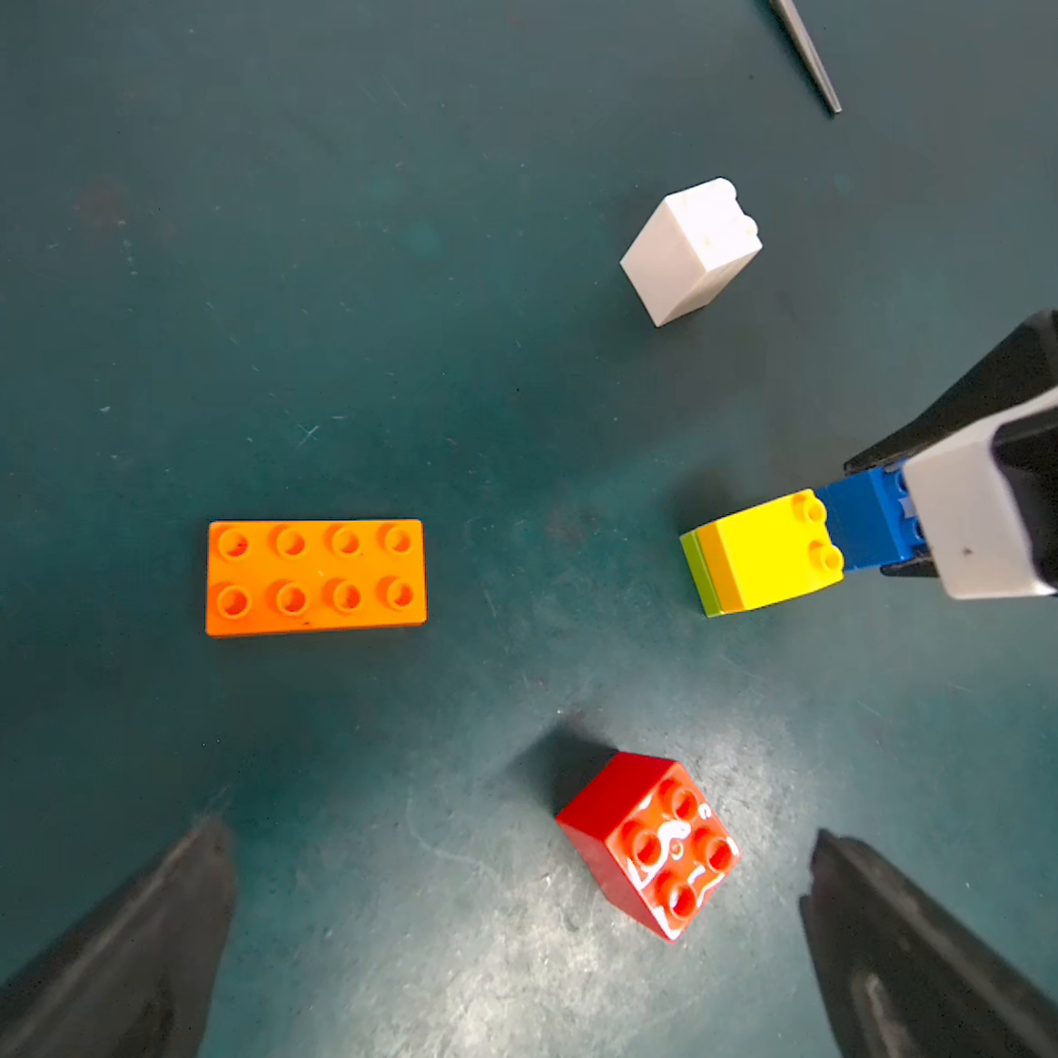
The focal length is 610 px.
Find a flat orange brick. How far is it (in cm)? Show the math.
Location: (317, 574)
Edges: (207, 580), (425, 577)
Apparent size = sqrt((425 - 207)^2 + (580 - 577)^2) = 218 px
Real size ≈ 6.3 cm
Distance from the camera = focal length * real size / apparent size = 610 * 6.3 / 218 = 17.6 cm
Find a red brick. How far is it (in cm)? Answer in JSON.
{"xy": [648, 839], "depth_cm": 16.6}
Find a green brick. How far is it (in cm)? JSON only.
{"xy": [704, 577], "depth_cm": 22.6}
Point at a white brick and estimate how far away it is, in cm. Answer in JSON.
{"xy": [690, 250], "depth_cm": 23.0}
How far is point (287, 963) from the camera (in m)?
0.17
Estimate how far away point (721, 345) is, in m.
0.27
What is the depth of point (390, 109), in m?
0.24
